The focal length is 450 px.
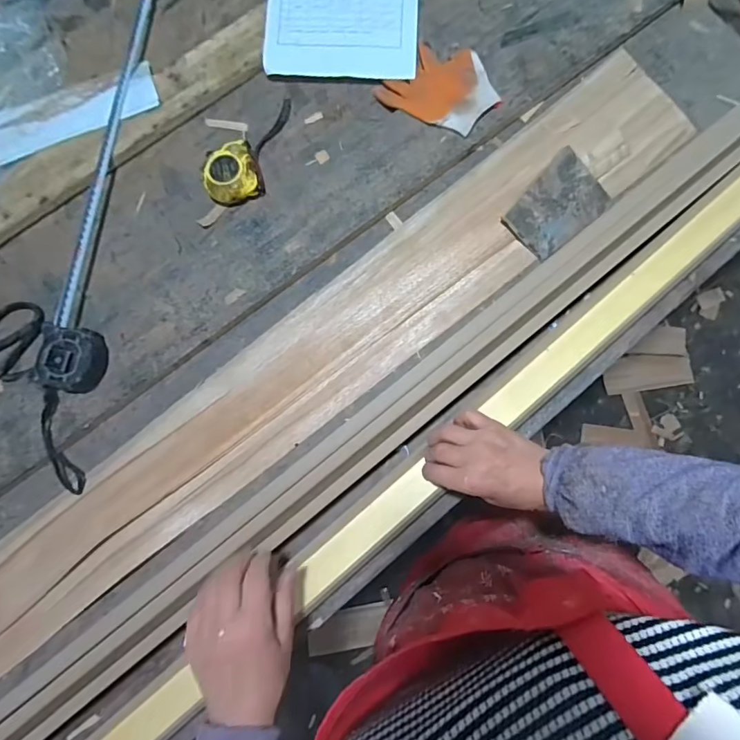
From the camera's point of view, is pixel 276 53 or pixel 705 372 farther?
pixel 705 372

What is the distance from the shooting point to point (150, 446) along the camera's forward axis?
1.957ft

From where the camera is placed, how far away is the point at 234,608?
407 millimetres

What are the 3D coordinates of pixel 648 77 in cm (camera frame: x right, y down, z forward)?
(39.6, -41.5, 61.3)

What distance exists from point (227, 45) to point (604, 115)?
538 mm

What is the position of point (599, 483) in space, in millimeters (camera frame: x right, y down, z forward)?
(204, 101, 387)

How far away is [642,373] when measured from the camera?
54.27 inches

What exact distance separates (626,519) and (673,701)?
212 mm

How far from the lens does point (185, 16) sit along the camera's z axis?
2.278 ft

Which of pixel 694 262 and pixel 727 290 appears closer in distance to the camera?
pixel 694 262

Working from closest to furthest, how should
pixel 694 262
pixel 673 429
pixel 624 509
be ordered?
pixel 624 509 → pixel 694 262 → pixel 673 429

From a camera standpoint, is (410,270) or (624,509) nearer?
(624,509)

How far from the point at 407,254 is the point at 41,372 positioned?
0.473m

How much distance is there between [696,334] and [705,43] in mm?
1037

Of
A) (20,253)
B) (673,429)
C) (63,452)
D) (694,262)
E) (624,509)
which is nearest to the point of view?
(624,509)

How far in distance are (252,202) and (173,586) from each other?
19.60 inches

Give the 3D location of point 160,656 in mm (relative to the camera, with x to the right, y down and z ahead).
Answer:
(-252, 348, 575)

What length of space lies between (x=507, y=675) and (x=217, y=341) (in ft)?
1.649

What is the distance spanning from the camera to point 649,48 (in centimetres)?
63.2

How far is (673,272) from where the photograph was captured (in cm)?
54.2

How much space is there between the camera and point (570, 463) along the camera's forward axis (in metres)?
0.421

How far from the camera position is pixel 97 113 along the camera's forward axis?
649 mm

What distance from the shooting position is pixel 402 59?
2.089 feet
